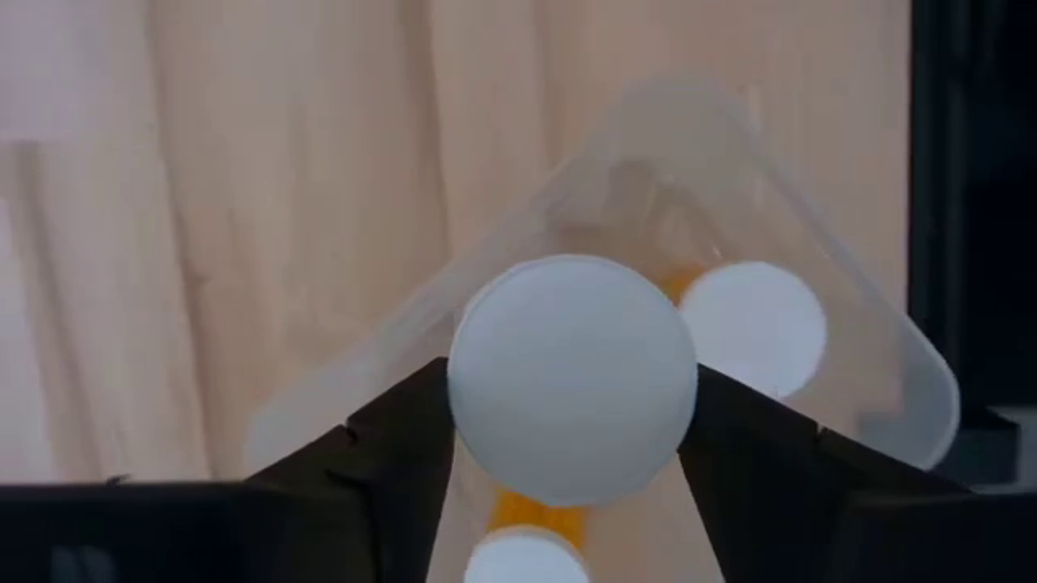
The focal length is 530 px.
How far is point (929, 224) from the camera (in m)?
0.228
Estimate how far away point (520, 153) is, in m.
0.241
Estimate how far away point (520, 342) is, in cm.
9.4
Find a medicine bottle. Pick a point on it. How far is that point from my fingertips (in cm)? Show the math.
Where the fingertips would meet: pixel (570, 388), depth ≈ 11.0 cm
Medicine bottle: pixel (571, 376), depth ≈ 9.3 cm
Forward = object depth - fingertip depth = 9.3 - 11.0 = -1.7 cm
Right of the fingertips ≈ -0.1 cm
Down from the fingertips ≈ -0.5 cm
Distance = √(forward² + right² + down²) = √((-1.7)² + (-0.1)² + (-0.5)²) = 1.8 cm
